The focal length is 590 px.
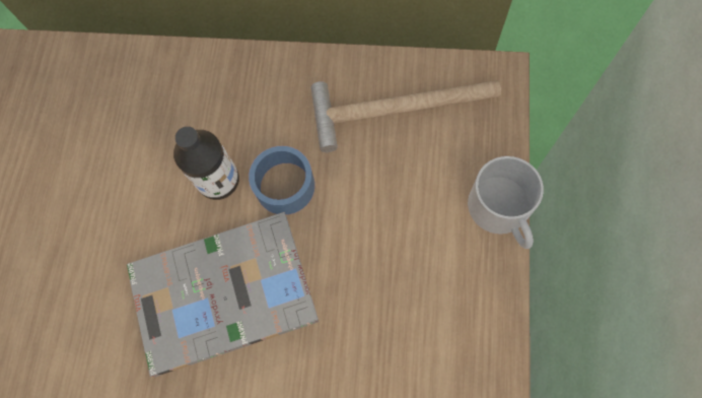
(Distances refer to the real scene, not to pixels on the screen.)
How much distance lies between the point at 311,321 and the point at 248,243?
0.15 m

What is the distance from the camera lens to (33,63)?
0.99 meters

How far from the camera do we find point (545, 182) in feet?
4.42

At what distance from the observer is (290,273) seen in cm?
83.5

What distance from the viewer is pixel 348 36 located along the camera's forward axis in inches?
53.89

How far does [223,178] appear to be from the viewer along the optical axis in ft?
2.76

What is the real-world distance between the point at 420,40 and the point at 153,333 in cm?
89.0

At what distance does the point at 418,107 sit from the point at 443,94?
42mm

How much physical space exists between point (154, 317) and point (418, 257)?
1.265 feet

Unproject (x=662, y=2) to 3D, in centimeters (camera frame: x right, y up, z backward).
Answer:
(41.6, 26.2, -79.9)

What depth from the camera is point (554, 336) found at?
1184mm

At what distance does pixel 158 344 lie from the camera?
31.93 inches

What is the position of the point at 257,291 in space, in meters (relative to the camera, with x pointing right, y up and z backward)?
(-0.133, -0.132, -0.829)

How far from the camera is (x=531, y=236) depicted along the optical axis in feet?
2.60

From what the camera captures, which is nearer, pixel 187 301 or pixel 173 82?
pixel 187 301

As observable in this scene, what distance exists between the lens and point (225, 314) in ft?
2.69

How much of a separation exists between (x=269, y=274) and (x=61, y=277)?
0.32 metres

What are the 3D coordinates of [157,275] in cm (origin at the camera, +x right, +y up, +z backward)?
(-27.9, -11.1, -84.3)

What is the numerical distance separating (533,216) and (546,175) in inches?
5.36
